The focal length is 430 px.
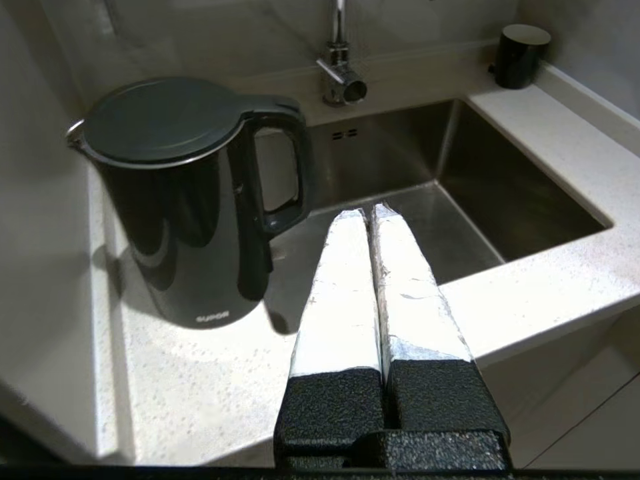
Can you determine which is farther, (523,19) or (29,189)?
(523,19)

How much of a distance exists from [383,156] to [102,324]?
2.065ft

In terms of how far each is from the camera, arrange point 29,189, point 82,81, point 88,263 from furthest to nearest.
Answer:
point 82,81, point 88,263, point 29,189

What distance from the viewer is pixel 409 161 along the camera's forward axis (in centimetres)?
93.2

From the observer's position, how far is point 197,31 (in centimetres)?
68.7

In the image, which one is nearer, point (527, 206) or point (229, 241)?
point (229, 241)

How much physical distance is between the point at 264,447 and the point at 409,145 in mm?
672

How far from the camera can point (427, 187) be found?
99.1 centimetres

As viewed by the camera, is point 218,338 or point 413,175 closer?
point 218,338

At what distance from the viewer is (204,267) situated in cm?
41.5

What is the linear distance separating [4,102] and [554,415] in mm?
994

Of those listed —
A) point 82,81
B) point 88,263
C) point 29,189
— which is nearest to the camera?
point 29,189

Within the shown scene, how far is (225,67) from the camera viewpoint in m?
0.75

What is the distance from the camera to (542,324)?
494 millimetres

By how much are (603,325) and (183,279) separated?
606 mm

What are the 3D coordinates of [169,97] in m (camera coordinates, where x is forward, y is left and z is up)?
(0.374, 0.129, 0.122)

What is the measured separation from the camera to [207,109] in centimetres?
36.5

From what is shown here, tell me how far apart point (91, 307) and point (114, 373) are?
0.248 feet

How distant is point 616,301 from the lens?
51.9cm

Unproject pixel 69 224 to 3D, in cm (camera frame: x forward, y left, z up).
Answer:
(44.0, 25.4, 1.6)

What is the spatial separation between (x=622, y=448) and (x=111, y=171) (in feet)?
2.86

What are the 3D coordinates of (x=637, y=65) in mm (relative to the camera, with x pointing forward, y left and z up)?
(696, -518, 285)

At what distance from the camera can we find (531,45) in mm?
790
